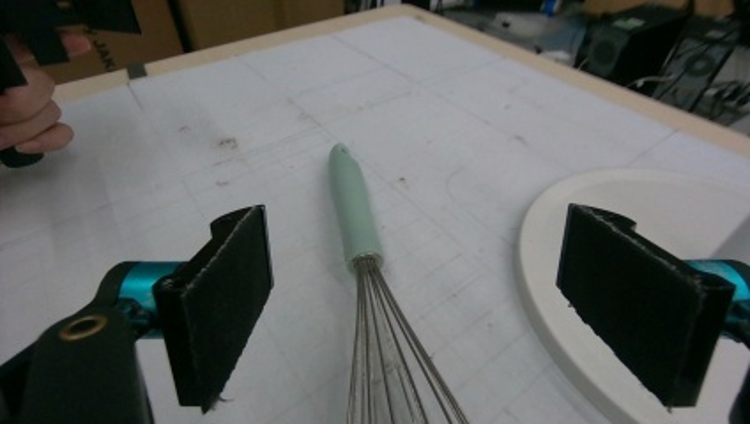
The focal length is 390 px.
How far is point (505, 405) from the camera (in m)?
0.18
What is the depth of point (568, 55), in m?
1.83
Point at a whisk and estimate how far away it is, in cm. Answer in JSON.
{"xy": [397, 394], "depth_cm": 18.1}
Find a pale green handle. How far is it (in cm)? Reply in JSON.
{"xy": [358, 228], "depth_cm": 22.5}
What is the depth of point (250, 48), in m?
0.50
